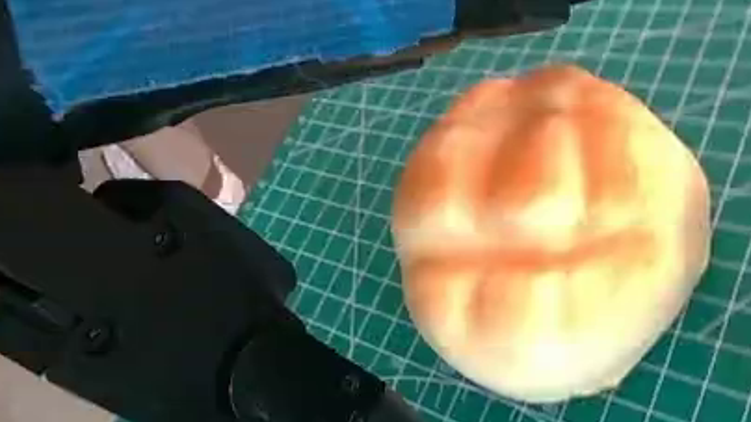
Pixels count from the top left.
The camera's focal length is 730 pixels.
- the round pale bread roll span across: 72 millimeters
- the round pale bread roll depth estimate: 153 millimeters
